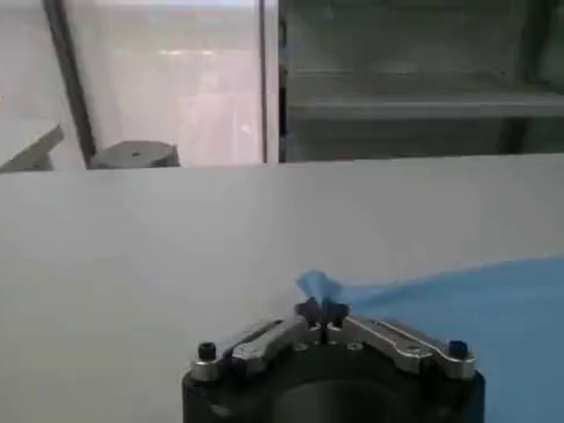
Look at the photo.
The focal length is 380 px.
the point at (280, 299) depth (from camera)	0.244 metres
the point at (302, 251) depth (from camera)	0.290 metres
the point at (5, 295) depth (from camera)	0.248 metres
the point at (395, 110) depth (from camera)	0.964 metres
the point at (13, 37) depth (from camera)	1.357 metres
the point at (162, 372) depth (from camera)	0.195 metres
